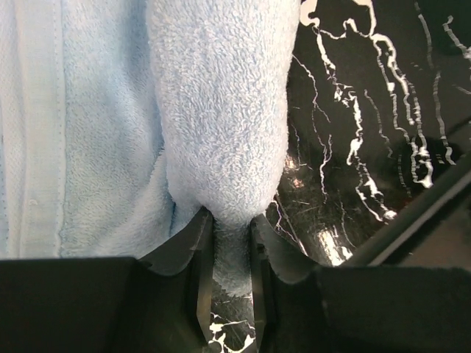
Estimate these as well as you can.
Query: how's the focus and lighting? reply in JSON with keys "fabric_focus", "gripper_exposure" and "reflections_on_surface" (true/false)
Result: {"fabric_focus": "fairly sharp", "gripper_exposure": "very dark", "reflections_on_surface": true}
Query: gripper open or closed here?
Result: It's mostly closed, with the fingers pinching the fabric.
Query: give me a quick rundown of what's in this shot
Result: A pale blue, fuzzy towel hangs or lies folded on the left and through the middle, with its lower end between two dark gripper fingers. Behind it is a glossy black surface with white marble-like veins. A dark, out-of-focus bar cuts across the lower right.
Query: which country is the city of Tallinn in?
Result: Estonia
